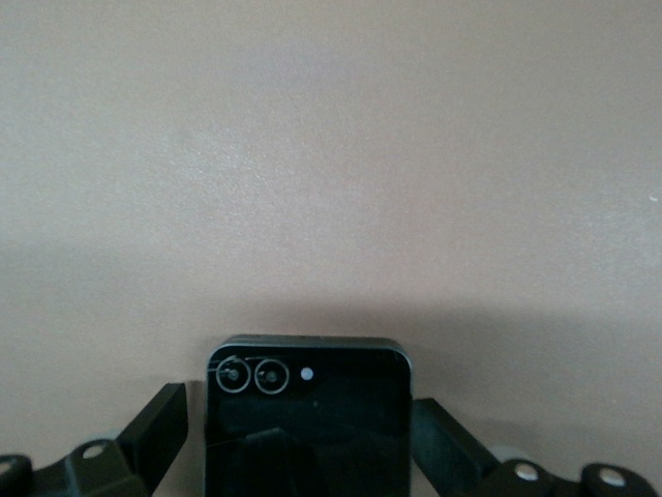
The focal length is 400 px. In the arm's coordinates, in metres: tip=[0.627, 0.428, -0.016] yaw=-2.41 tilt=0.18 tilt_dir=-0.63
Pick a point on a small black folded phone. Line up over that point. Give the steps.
Small black folded phone: at (310, 434)
Where the gripper would land: (307, 395)
Error right in the picture ~ 0.004 m
Error up in the picture ~ -0.005 m
Picture right, in the arm's axes = (cos(yaw), sin(yaw)) = (cos(-2.41), sin(-2.41)) = (-0.744, -0.668)
Picture up, in the arm's axes = (-sin(yaw), cos(yaw)) = (0.668, -0.744)
Move = error right * picture right + error up * picture up = 0.004 * (-0.744, -0.668) + (-0.005) * (0.668, -0.744) = (-0.006, 0.001) m
Target = tip + move = (0.627, 0.428) + (-0.006, 0.001) = (0.621, 0.429) m
Distance to move = sqrt((-0.006)**2 + 0.001**2) = 0.006 m
Lined up to begin with (within 0.02 m)? 0.006 < 0.02, so yes
